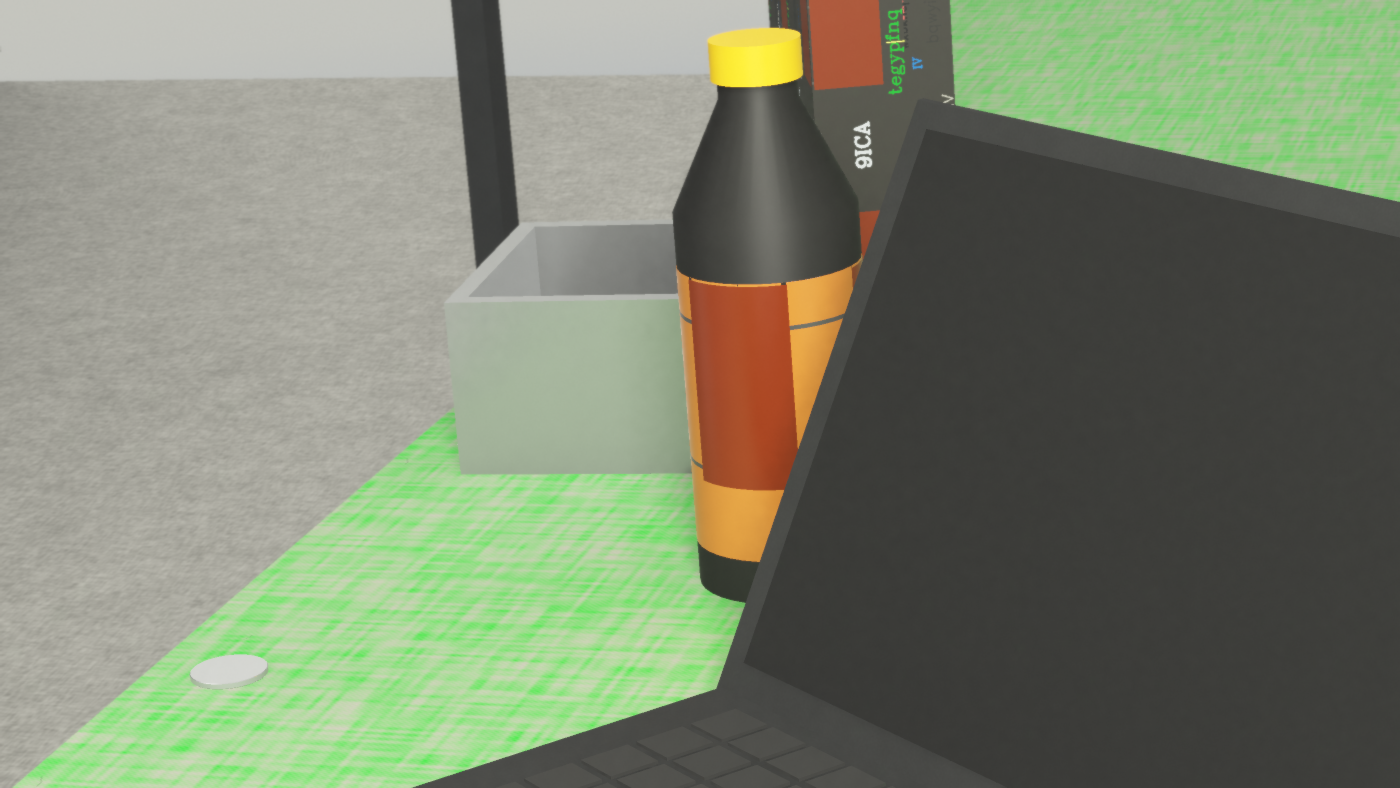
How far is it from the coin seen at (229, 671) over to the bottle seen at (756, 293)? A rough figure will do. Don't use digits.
Twenty-one centimetres.
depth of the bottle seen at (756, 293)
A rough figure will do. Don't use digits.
One hundred seven centimetres.
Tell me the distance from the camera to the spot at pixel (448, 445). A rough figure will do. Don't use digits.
One hundred twenty-nine centimetres.
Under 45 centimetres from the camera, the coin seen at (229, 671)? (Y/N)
N.
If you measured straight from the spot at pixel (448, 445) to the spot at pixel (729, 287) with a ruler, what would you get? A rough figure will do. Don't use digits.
Twenty-five centimetres.
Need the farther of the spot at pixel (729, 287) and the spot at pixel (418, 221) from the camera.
The spot at pixel (418, 221).
